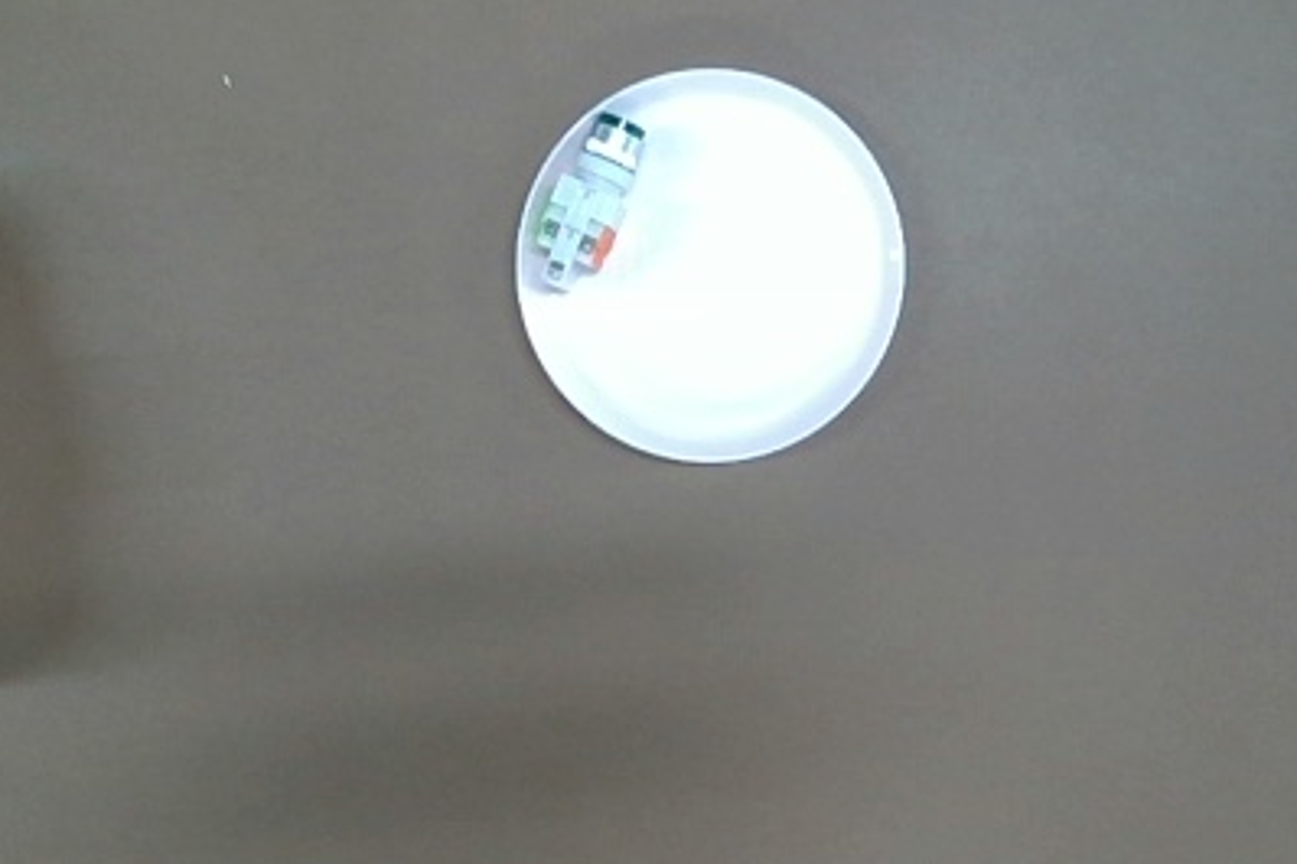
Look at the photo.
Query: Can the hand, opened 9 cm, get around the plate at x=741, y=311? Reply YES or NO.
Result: NO
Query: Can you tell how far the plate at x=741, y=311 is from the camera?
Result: 24.1 in
